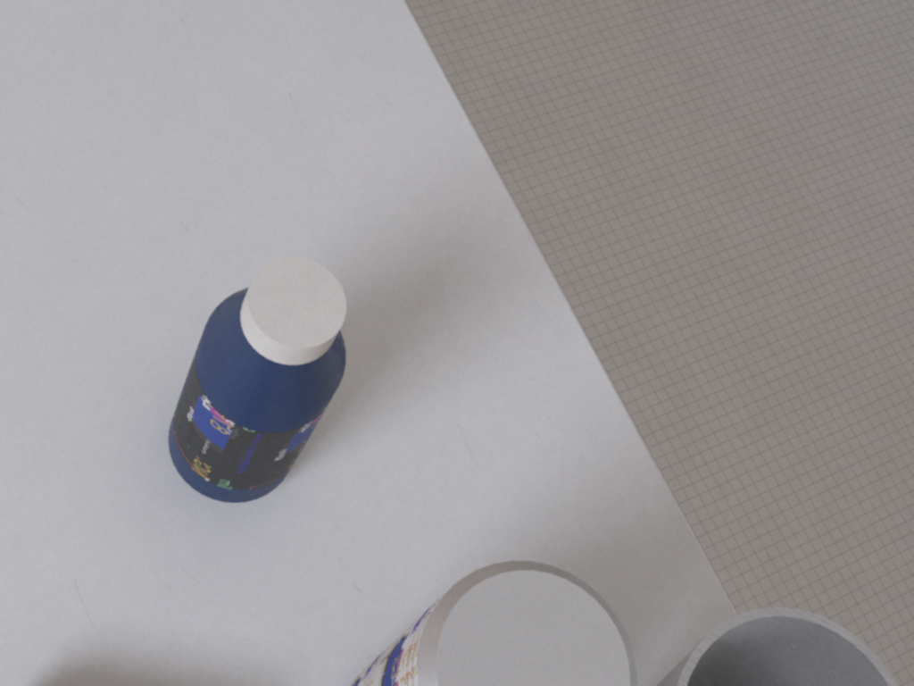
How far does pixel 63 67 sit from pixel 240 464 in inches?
7.51

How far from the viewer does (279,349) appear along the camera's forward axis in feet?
1.562

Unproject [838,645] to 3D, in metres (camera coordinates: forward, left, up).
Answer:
(0.517, -0.123, -0.097)

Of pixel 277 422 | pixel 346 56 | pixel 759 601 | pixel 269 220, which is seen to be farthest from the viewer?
pixel 759 601

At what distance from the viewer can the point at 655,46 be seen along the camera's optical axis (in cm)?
175.2

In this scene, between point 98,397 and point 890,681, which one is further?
point 98,397

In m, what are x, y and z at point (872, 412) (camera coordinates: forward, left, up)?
(1.639, -0.424, -0.071)

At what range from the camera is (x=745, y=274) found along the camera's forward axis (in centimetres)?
166.3

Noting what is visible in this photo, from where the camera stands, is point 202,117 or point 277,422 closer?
point 277,422

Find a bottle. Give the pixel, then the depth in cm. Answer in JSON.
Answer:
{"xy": [260, 381], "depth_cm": 49.3}

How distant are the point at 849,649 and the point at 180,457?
236mm

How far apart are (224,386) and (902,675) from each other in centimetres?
118.2

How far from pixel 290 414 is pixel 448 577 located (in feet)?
0.386

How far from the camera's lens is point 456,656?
1.474 ft

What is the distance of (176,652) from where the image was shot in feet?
1.804

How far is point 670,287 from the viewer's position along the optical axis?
64.19 inches

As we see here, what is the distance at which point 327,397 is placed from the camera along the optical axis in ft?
1.671

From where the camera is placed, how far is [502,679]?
17.74 inches
